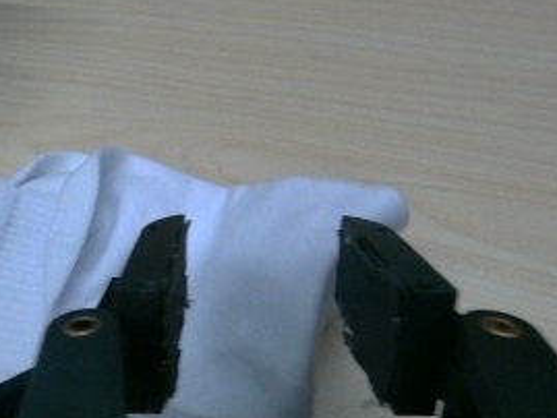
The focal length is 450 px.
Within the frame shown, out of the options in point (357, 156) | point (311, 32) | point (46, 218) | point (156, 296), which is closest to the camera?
point (156, 296)

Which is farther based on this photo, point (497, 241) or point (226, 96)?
point (226, 96)

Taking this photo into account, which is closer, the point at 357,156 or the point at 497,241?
the point at 497,241

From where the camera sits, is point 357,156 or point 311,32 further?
point 311,32

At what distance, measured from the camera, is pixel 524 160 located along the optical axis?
0.708 feet

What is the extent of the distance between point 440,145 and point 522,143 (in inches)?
1.48

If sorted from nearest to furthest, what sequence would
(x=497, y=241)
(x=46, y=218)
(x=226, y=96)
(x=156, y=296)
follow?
(x=156, y=296) → (x=46, y=218) → (x=497, y=241) → (x=226, y=96)

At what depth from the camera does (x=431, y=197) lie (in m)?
0.200

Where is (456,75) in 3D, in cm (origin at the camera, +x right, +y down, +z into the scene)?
(9.3, -7.0, 25.2)

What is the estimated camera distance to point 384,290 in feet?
0.261

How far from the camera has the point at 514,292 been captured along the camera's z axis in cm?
17.4

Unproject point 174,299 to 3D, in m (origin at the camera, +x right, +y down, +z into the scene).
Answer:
(-0.019, 0.016, 0.079)

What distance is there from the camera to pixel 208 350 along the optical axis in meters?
0.135

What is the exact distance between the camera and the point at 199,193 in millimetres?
170

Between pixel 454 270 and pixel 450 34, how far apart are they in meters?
0.161

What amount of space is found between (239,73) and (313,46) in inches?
1.93

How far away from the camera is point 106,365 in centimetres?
5.8

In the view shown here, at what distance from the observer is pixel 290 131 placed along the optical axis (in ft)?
0.724

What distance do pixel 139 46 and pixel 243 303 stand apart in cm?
18.7

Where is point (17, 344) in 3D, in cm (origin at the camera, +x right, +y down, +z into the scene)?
(-8.3, 4.3, 13.1)

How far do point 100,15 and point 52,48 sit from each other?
0.139 ft

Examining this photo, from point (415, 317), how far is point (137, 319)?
45 millimetres

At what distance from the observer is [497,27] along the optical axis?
0.281 m
